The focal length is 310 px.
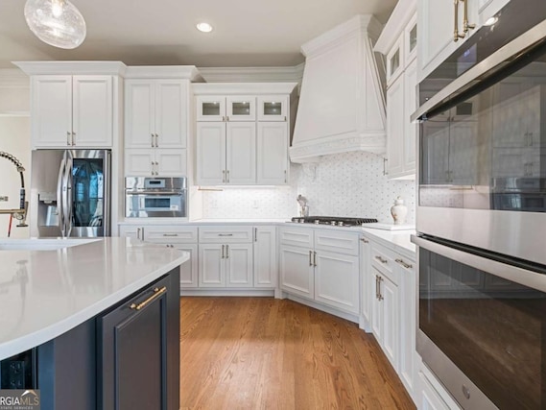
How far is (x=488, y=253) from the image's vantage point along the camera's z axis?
28.7 inches

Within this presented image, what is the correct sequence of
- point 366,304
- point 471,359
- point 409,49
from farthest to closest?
point 366,304 → point 409,49 → point 471,359

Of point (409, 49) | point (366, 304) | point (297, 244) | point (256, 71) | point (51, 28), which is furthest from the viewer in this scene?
point (256, 71)

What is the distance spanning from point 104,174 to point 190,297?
5.67 ft

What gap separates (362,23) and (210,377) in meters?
3.29

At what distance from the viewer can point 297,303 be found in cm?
346

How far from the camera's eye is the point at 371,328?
2467mm

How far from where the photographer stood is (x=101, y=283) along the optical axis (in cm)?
95

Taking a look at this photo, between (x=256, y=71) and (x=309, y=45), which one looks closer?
(x=309, y=45)

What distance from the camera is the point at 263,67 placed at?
4.24m

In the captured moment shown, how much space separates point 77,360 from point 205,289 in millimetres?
3044

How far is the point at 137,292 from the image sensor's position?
3.64 feet

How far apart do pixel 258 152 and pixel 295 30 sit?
1.40 m

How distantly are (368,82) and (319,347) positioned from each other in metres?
2.43

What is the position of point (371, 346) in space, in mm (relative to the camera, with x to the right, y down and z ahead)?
(771, 1096, 2403)

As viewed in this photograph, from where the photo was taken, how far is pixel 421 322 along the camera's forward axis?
113cm

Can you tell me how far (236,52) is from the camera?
3819mm

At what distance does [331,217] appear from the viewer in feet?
11.6

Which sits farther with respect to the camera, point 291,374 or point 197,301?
point 197,301

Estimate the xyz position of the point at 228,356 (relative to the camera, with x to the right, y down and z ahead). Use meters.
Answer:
(-0.32, 1.10, 2.29)

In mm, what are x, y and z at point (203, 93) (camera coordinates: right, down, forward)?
(-853, -1384, 3934)

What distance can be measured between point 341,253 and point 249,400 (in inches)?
60.0

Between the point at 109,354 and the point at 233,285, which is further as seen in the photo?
the point at 233,285
